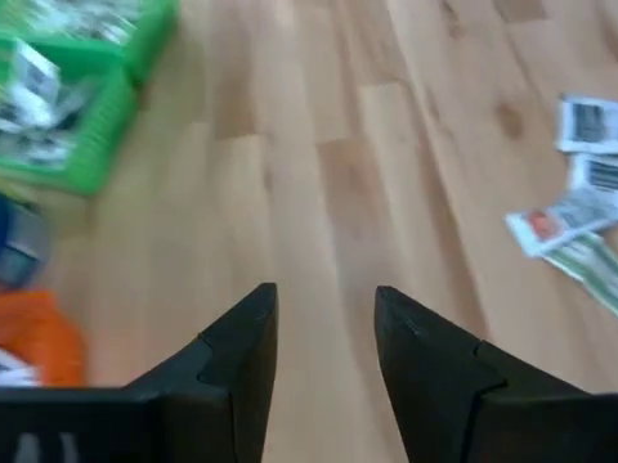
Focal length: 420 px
I'd like to know the vertical offset, gripper frame, from my fingers' line to the white packet at pixel (599, 122).
A: 0.029m up
B: 0.029m down
Answer: A: 0.029m up
In this picture, the stray packet at pixel (547, 226) is left of the gripper or right?
A: right
B: left
Answer: A: right
Is the white packet at pixel (599, 122) right of the gripper or left of it?
A: left
B: right
Answer: B: right
0.09m forward along the gripper axis — would that still leave it short of the stray packet at pixel (547, 226)?
A: Yes
B: No
Answer: A: Yes
